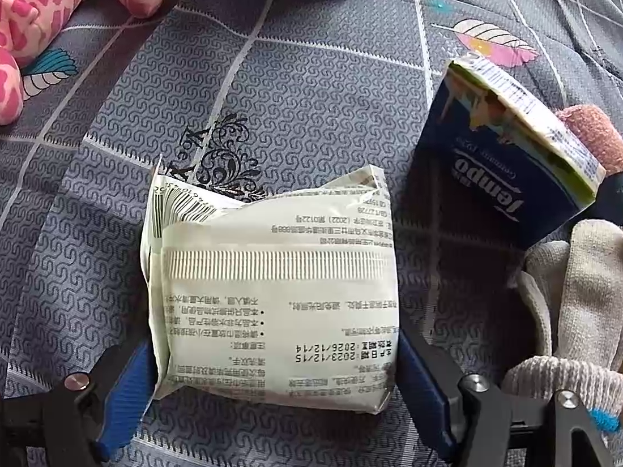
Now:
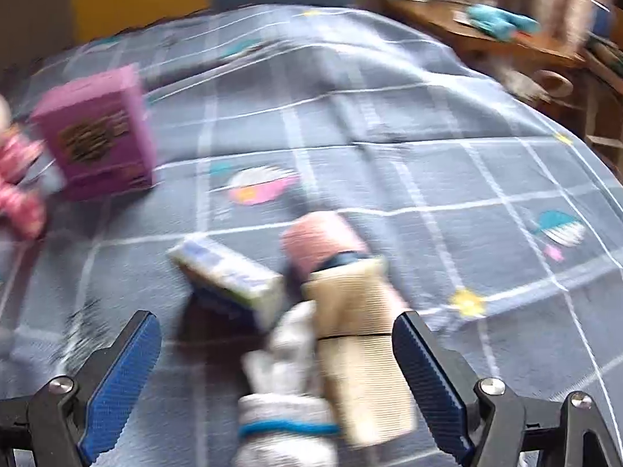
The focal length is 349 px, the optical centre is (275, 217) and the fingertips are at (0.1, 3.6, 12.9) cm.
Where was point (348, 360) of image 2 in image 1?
out of view
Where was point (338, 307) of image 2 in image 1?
out of view
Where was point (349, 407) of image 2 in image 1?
out of view
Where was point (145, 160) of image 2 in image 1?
out of view
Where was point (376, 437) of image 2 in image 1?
out of view
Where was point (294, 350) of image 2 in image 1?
[607, 294]
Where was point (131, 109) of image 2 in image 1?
out of view
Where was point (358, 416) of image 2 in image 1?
out of view
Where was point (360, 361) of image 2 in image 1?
out of view
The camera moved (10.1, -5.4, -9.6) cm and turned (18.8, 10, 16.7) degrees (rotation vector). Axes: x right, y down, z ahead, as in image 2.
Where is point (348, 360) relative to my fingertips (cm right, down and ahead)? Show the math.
In image 1: out of view, so can't triangulate
Estimated depth ≈ 17.0 cm
Right of the camera ≈ 3.9 cm
Down from the camera ≈ 7.6 cm
From the fingertips = (right, down, depth) - fingertips = (3.9, 7.6, 17.0) - (0.1, 3.6, 12.9) = (3.8, 4.0, 4.1) cm
Between the fingers? no
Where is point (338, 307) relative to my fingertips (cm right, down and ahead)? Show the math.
In image 1: out of view, so can't triangulate
Estimated depth ≈ 18.6 cm
Right of the camera ≈ 3.5 cm
Down from the camera ≈ 5.0 cm
From the fingertips = (right, down, depth) - fingertips = (3.5, 5.0, 18.6) - (0.1, 3.6, 12.9) = (3.4, 1.4, 5.7) cm
Between the fingers? no
